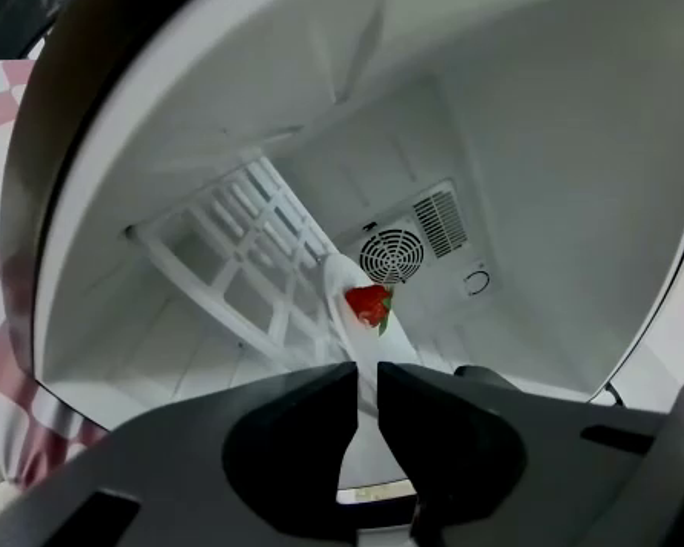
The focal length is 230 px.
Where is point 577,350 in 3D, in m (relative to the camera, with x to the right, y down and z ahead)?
(0.245, 0.089, 0.169)

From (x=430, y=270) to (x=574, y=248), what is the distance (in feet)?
0.596

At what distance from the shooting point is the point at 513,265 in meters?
0.248

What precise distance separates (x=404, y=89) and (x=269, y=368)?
40.4 cm

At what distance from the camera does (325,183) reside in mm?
225

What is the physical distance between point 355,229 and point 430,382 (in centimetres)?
20.3

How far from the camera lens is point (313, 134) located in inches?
7.68

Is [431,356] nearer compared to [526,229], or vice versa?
[526,229]

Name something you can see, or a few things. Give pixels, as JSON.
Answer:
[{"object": "wire shelf", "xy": [241, 270]}, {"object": "red strawberry", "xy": [368, 305]}]

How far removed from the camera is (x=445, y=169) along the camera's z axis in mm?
215

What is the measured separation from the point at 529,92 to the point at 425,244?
0.651ft

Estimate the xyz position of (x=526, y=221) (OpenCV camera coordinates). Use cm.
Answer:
(17.0, -4.6, 17.1)

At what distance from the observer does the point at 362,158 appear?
0.689ft

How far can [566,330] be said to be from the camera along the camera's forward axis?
17.9 cm

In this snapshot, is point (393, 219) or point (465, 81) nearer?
point (465, 81)

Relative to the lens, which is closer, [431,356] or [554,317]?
[554,317]

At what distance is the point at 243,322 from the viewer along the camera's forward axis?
87 mm

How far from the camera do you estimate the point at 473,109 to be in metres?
0.150
